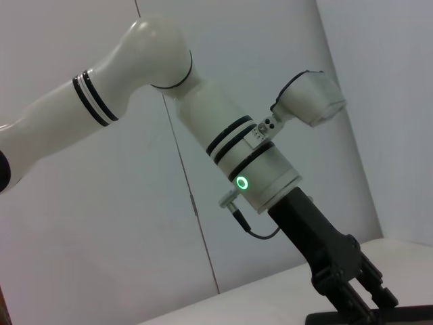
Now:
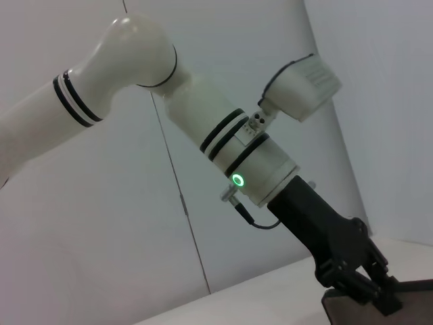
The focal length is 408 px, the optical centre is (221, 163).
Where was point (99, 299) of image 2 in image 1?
[110, 297]
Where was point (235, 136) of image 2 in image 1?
[243, 139]
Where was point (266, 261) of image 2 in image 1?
[275, 262]
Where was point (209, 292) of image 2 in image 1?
[218, 292]
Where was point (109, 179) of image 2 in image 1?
[120, 178]
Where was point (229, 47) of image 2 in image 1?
[241, 48]
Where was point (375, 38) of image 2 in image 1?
[388, 41]
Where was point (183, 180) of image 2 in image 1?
[193, 180]
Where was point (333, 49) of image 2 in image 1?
[346, 50]
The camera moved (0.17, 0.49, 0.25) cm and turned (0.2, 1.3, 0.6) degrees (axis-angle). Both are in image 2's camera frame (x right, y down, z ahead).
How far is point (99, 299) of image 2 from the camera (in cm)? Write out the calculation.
Same point in image 1: (110, 297)
Lens distortion: small
Without the rotation = (110, 297) rotated by (-0.2, -1.3, -0.6) degrees = (101, 301)
Disparity in x = 101 - 99 = 2 px, too small to triangulate
Depth ≈ 79.9 cm
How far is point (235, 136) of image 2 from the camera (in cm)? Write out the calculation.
Same point in image 1: (243, 139)
Lens distortion: small
Without the rotation = (243, 139) rotated by (-0.2, -1.3, -0.6) degrees = (233, 140)
Disparity in y = 140 - 136 = 4 px, too small to triangulate
Depth ≈ 41.5 cm
